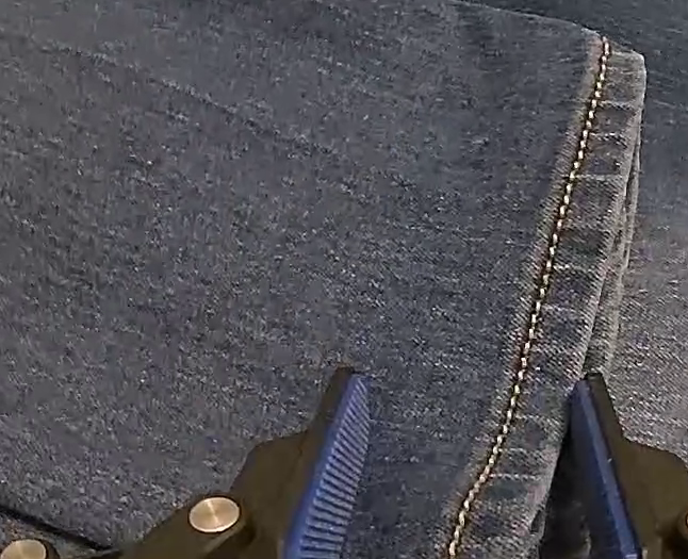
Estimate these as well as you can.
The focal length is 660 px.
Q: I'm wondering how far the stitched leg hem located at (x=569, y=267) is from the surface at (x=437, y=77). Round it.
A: They're about 7 centimeters apart.
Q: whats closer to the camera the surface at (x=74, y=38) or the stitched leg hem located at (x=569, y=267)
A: Pretty sure it's the stitched leg hem located at (x=569, y=267).
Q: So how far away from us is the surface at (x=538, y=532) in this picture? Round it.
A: Somewhere near 11 centimeters.
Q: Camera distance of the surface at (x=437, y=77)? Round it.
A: Estimated at 18 centimeters.
